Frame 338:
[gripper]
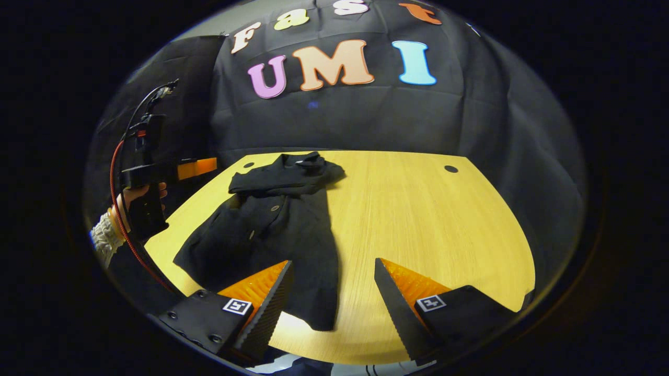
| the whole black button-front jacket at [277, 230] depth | 34.6 centimetres. |
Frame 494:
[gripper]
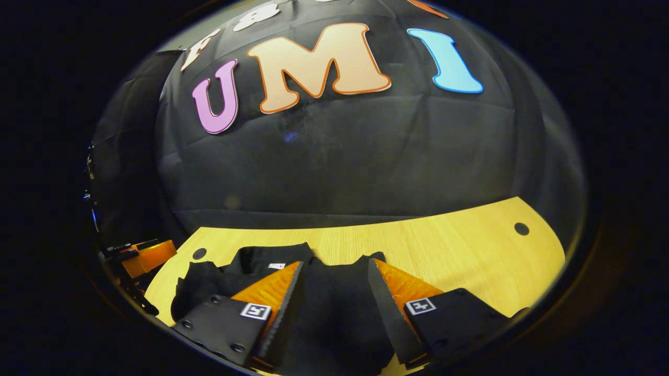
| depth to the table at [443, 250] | 24.7 centimetres. |
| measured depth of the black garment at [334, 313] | 17.6 centimetres. |
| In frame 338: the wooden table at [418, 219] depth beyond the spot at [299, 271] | 6.8 centimetres. |
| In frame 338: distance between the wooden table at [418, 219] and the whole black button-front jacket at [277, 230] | 30.3 centimetres. |
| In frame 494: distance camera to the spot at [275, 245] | 35.5 centimetres. |
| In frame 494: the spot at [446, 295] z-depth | 6.5 centimetres. |
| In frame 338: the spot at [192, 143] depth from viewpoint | 82.0 centimetres. |
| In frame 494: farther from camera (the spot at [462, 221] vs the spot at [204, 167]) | The spot at [204, 167]. |
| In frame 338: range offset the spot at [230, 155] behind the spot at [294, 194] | 62.9 centimetres. |
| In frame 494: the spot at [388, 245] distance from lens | 29.4 centimetres. |
